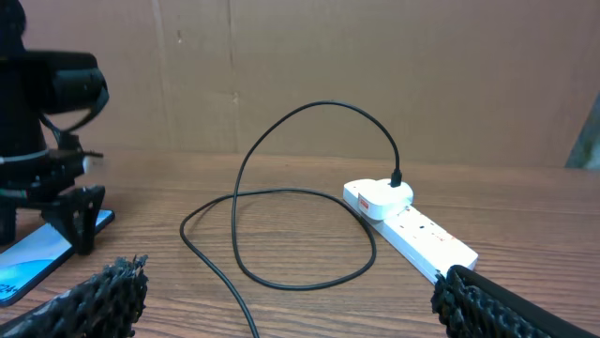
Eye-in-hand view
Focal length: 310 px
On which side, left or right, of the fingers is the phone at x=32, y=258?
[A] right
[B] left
B
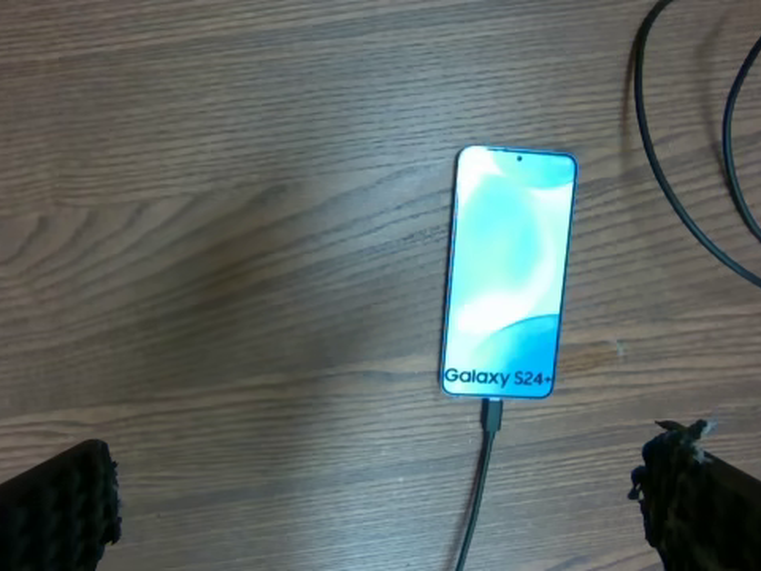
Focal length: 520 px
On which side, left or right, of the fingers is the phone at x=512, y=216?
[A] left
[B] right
B
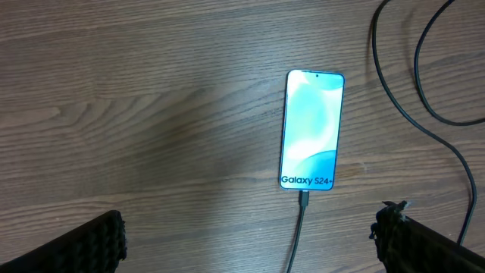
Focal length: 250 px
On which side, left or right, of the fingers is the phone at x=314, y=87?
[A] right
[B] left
A
